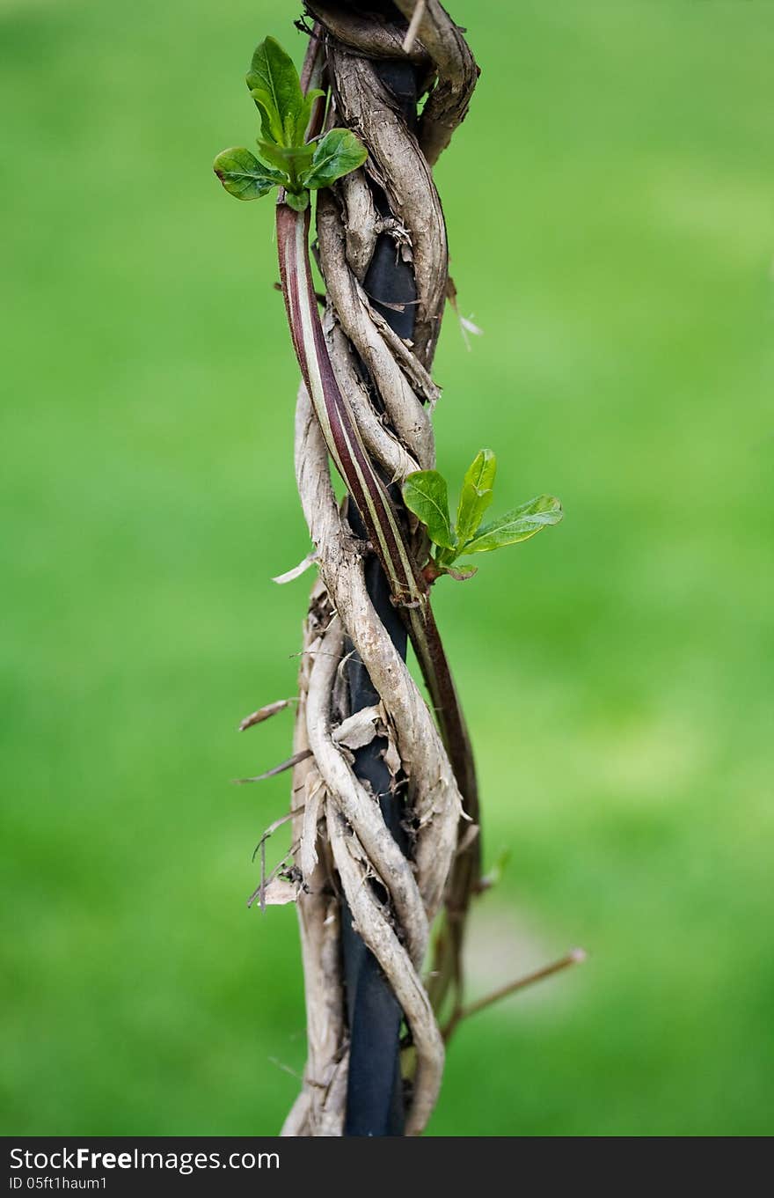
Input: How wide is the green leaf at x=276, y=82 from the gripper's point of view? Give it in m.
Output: 0.012 meters
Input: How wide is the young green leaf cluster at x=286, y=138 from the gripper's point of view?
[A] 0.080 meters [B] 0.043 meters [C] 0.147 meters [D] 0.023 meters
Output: B
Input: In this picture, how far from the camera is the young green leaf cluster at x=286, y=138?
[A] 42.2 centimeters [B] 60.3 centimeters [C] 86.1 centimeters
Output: A
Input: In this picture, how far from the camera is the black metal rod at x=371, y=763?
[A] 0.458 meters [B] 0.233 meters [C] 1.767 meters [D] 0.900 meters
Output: A
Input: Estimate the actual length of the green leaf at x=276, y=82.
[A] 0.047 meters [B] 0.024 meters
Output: B
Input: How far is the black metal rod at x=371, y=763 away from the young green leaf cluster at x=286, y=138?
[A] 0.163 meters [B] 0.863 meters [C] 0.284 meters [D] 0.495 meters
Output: A
